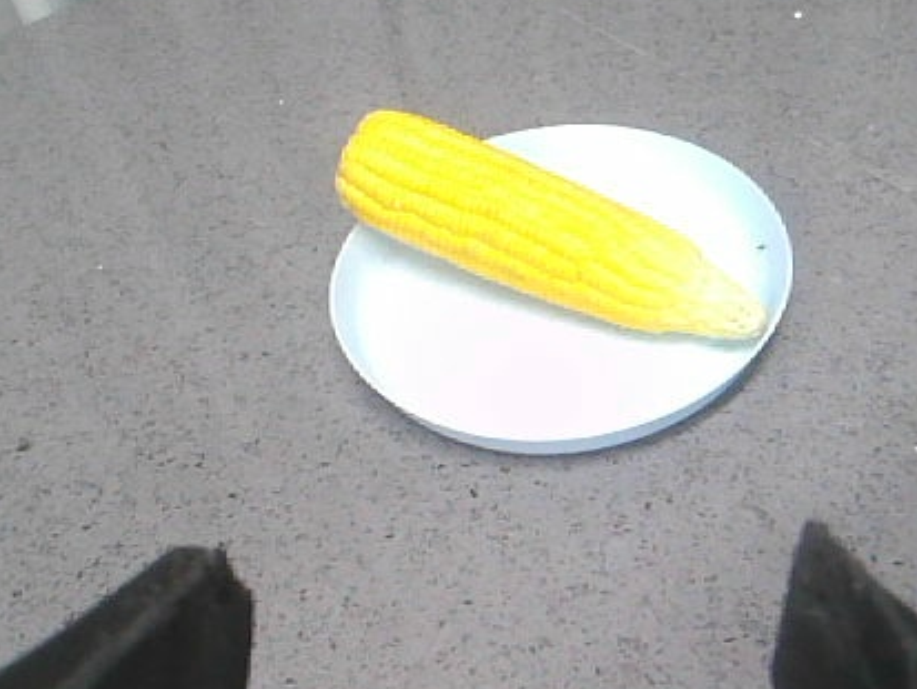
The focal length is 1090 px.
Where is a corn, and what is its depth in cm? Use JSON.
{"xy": [425, 183], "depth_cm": 42.4}
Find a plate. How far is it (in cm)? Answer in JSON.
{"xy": [502, 372], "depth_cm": 41.8}
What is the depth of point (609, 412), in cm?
39.9
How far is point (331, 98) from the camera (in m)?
0.578
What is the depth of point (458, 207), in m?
0.419
